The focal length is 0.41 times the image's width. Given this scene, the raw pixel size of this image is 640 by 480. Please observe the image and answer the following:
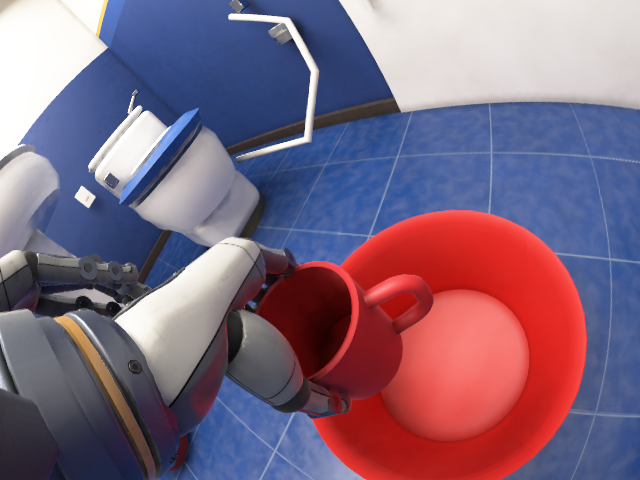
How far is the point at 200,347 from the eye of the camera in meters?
0.070

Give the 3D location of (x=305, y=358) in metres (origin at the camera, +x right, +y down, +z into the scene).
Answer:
(-0.012, 0.100, 0.207)

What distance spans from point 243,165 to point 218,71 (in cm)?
61.3

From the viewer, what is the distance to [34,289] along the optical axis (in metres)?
0.078

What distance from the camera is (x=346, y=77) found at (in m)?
0.962

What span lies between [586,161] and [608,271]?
32.7 cm

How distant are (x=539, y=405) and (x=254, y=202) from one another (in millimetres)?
1106

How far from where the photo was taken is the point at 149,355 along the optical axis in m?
0.057

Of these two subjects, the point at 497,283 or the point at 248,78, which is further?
the point at 248,78

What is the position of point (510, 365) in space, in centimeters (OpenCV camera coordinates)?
(35.7, 23.5, 36.5)

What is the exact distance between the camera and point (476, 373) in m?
0.396

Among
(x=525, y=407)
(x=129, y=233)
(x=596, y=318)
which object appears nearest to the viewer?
(x=525, y=407)

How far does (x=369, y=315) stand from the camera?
14.7 centimetres

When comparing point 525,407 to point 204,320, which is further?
point 525,407

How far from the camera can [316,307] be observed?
0.706 ft

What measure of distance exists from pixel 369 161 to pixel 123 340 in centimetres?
94.2

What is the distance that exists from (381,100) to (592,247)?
0.947m

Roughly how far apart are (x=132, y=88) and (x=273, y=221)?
61.86 inches

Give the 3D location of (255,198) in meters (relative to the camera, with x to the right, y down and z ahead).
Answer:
(-0.273, -0.176, 1.086)

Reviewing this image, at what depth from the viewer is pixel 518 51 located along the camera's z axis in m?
0.507

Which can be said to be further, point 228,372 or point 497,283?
point 497,283

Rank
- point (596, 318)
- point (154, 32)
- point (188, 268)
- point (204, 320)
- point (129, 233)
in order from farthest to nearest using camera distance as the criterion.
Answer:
point (129, 233) → point (154, 32) → point (596, 318) → point (188, 268) → point (204, 320)

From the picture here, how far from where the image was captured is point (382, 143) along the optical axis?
3.050ft
